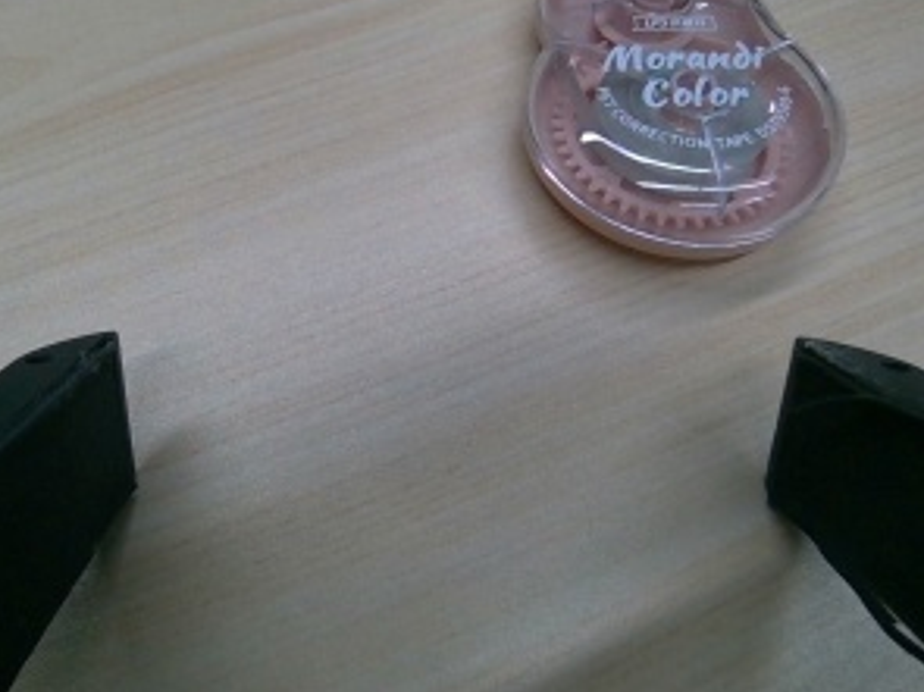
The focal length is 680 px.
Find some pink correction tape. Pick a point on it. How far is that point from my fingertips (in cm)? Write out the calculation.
Where the fingertips would meet: pixel (446, 374), depth ≈ 11.4 cm
Pink correction tape: pixel (684, 139), depth ≈ 10.8 cm
Ahead = object depth - fingertip depth = 10.8 - 11.4 = -0.6 cm
Right of the fingertips ≈ 3.8 cm
Down from the fingertips ≈ -3.8 cm
Distance = √(ahead² + right² + down²) = √((-0.6)² + 3.8² + (-3.8)²) = 5.4 cm
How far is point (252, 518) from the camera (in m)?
0.097
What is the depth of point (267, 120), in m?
0.130
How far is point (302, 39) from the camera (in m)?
0.140
